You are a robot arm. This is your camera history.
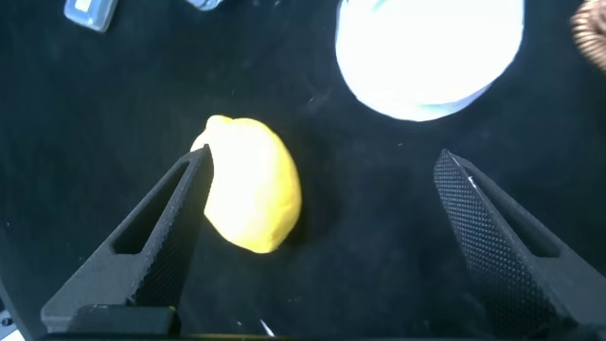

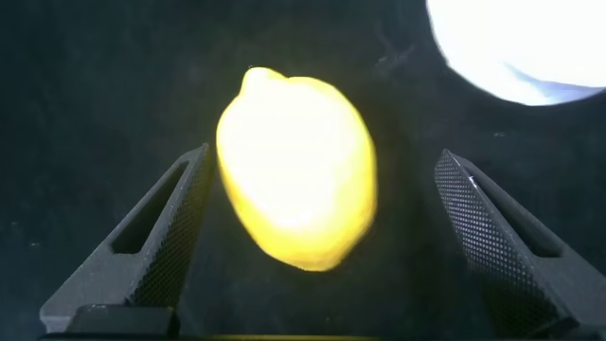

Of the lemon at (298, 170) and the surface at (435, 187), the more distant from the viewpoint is the surface at (435, 187).
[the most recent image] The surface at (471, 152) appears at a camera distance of 6 in.
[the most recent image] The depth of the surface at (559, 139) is 6 in.
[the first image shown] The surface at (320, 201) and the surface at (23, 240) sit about 11 in from each other.
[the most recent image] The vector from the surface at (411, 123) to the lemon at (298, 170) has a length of 3 in.
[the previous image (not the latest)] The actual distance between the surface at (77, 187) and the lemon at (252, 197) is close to 8 in.
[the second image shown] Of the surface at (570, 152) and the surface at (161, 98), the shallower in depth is the surface at (570, 152).
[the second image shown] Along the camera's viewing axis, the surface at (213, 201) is 7 in out.
